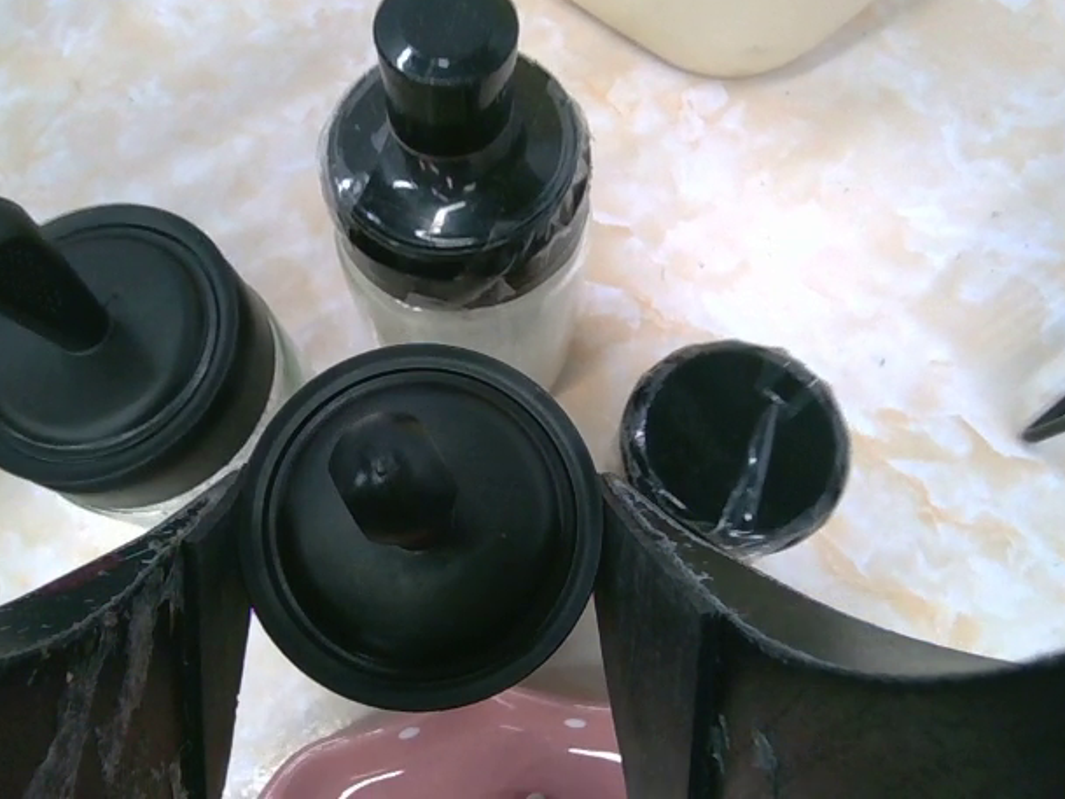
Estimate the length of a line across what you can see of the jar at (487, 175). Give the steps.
Physical size ≈ 5.7 cm
Edge pixels: (320, 148), (586, 191)
Size in the image = √((586 − 320)² + (191 − 148)²) = 269 px
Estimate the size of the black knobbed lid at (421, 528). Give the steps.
Physical size ≈ 5.8 cm
Edge pixels: (421, 345), (421, 708)
Size in the image = 708 − 345 = 363 px
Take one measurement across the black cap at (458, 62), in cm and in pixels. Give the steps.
Physical size ≈ 2.3 cm
Edge pixels: (380, 62), (515, 62)
Size in the image = 515 − 380 = 135 px
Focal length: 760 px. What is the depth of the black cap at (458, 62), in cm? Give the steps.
Depth = focal length × physical size / size in the image = 760 × 2.3 / 135 = 12.9 cm
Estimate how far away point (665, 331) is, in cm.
25.7
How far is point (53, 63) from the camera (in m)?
0.318
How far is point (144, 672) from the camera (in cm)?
8.4
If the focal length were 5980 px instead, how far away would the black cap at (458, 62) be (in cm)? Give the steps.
Depth = focal length × physical size / size in the image = 5980 × 2.3 / 135 = 101.9 cm
